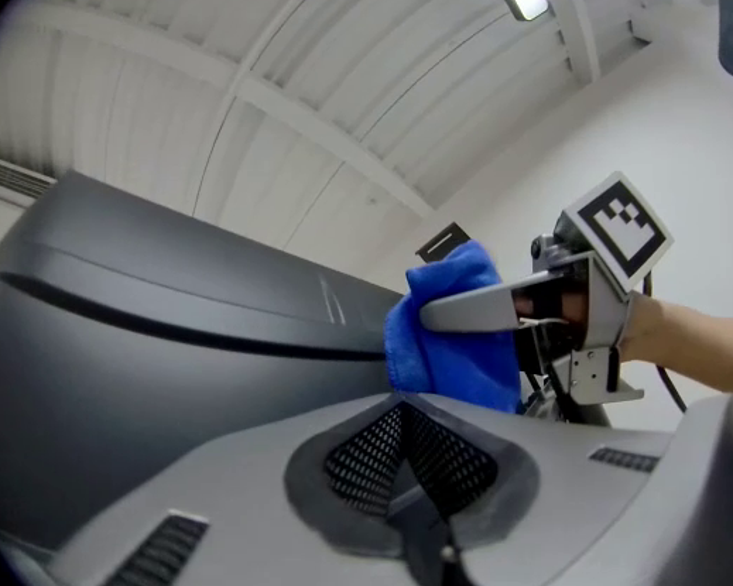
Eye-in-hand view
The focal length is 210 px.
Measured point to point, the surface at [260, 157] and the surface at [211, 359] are 54 inches apart.
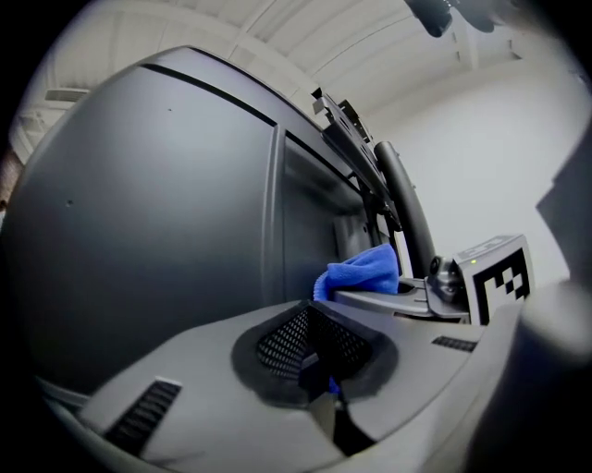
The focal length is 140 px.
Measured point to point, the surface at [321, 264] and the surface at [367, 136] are 27 inches apart.
